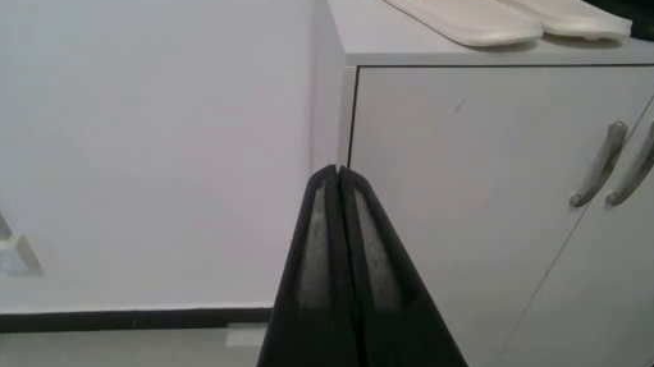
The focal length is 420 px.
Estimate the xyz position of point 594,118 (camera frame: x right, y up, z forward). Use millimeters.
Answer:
(192, 47, 311)

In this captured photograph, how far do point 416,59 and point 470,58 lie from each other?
3.5cm

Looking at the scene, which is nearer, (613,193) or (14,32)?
(613,193)

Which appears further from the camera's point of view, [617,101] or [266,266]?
[266,266]

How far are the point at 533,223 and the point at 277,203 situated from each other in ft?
1.205

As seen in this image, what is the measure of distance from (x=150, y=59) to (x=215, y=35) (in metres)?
0.085

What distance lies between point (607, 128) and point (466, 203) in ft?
0.372

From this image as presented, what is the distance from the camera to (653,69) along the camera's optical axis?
0.963 ft

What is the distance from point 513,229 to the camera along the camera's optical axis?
374 millimetres

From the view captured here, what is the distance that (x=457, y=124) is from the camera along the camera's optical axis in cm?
29.6

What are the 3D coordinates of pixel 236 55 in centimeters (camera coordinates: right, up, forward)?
(-11.1, 15.3, 49.8)

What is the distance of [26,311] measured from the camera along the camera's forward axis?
73.0 centimetres

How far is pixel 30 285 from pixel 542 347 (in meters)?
0.810

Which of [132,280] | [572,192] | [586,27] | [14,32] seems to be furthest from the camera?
[132,280]

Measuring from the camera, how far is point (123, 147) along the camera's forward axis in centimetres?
55.1

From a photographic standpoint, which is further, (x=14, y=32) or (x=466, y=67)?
(x=14, y=32)

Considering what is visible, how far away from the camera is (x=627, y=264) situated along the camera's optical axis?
1.405ft

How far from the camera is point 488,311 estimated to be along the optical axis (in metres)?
0.457

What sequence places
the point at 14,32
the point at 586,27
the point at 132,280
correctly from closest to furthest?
the point at 586,27 → the point at 14,32 → the point at 132,280

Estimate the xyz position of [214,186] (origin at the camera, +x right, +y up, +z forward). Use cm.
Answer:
(-16.7, -0.4, 60.4)

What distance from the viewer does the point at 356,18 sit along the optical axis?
1.006 feet

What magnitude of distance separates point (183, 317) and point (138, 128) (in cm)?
40.7

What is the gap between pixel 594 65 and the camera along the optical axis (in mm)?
286
